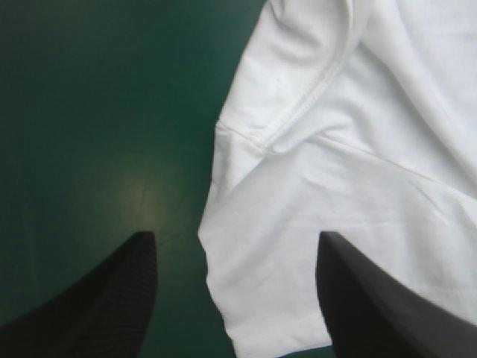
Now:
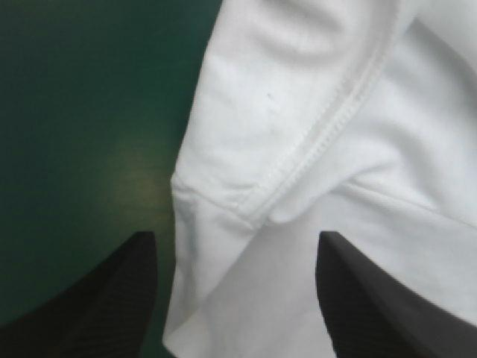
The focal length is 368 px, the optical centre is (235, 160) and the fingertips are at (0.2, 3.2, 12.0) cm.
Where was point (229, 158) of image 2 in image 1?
[252, 112]
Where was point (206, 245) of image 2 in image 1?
[235, 158]
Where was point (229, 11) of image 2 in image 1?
[258, 34]
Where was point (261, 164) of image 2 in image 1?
[270, 116]
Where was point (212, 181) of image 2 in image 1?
[242, 123]
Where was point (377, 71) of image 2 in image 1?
[337, 68]
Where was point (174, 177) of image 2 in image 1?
[218, 122]
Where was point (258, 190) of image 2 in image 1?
[267, 130]
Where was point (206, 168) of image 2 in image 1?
[238, 116]
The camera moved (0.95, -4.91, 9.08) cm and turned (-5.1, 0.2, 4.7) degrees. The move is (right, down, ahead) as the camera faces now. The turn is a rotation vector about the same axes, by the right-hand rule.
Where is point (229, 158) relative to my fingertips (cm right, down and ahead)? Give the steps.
Same point in image 1: (252, 112)
Lens distortion: small
With the camera's turn undone = (252, 112) rotated by (5.1, -0.2, -4.7) degrees = (246, 77)
Parallax in y = 77 - 158 = -81 px
Pixels from centre = 77 - 160 = -83 px
Depth = (focal length * move down - pixels from centre * move ahead) / parallax = (368 * (-4.91) - (-83) * 9.08) / (-81) = (-1806.88 - (-753.64)) / (-81) = -1053.24 / (-81) = 13.0 cm
Right of the camera = (x - centre x) * depth / focal length = (229 - 235) * 13.0 / 368 = -0.2 cm
Down from the camera = (y - centre y) * depth / focal length = (158 - 160) * 13.0 / 368 = -0.1 cm
From the fingertips = (right, down, depth) - fingertips = (-0.2, -0.1, 13.0) - (0.2, 3.2, 12.0) = (-0.4, -3.3, 1.0) cm
Between the fingers? no
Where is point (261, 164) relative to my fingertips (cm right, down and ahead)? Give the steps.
Same point in image 1: (270, 116)
Lens distortion: small
With the camera's turn undone = (270, 116) rotated by (5.1, -0.2, -4.7) degrees = (264, 80)
Parallax in y = 80 - 164 = -84 px
Pixels from centre = 80 - 160 = -80 px
Depth = (focal length * move down - pixels from centre * move ahead) / parallax = (368 * (-4.91) - (-80) * 9.08) / (-84) = (-1806.88 - (-726.4)) / (-84) = -1080.48 / (-84) = 12.9 cm
Right of the camera = (x - centre x) * depth / focal length = (261 - 235) * 12.9 / 368 = 0.9 cm
Down from the camera = (y - centre y) * depth / focal length = (164 - 160) * 12.9 / 368 = 0.1 cm
From the fingertips = (right, down, depth) - fingertips = (0.9, 0.1, 12.9) - (0.2, 3.2, 12.0) = (0.7, -3.1, 0.9) cm
Between the fingers? no
